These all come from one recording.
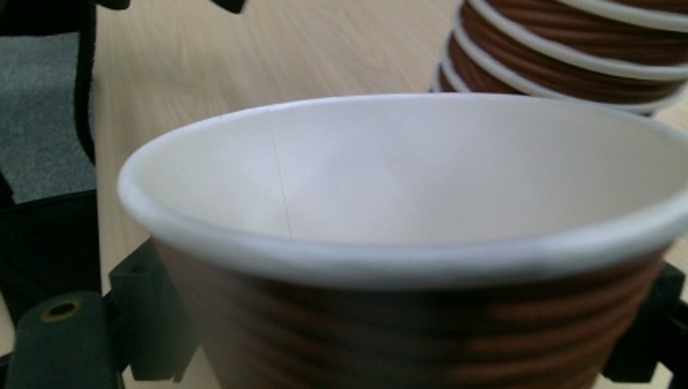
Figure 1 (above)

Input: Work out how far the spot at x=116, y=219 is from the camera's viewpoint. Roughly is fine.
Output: Approximately 221 millimeters.
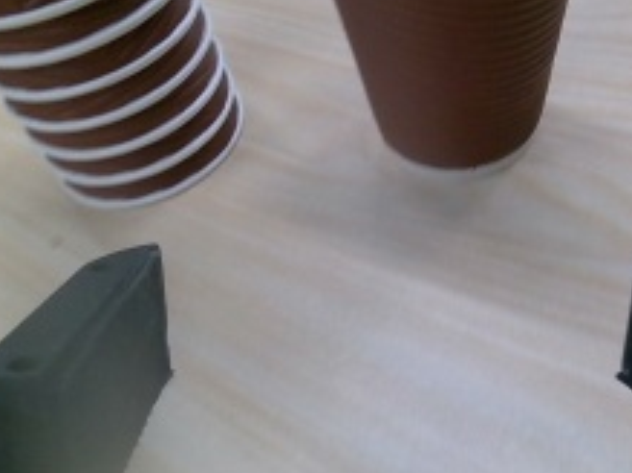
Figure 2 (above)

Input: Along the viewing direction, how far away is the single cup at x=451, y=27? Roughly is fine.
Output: Approximately 181 millimeters.
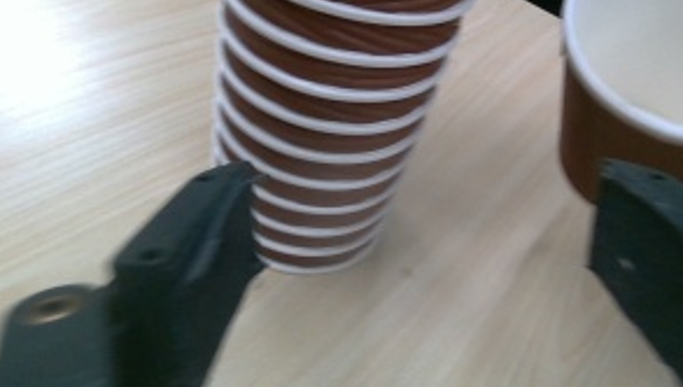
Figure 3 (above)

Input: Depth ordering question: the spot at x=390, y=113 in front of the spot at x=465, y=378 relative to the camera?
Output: Yes.
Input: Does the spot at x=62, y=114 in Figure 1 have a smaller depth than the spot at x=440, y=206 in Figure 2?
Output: No.
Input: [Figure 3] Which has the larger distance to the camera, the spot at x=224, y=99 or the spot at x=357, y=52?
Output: The spot at x=224, y=99.
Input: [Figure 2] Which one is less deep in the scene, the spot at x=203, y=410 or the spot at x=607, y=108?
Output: The spot at x=203, y=410.
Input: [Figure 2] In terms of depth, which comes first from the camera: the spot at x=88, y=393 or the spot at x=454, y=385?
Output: The spot at x=88, y=393.
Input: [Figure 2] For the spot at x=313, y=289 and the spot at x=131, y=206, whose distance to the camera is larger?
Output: The spot at x=131, y=206.
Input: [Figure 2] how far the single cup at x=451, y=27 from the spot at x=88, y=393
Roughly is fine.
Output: Approximately 150 millimeters.
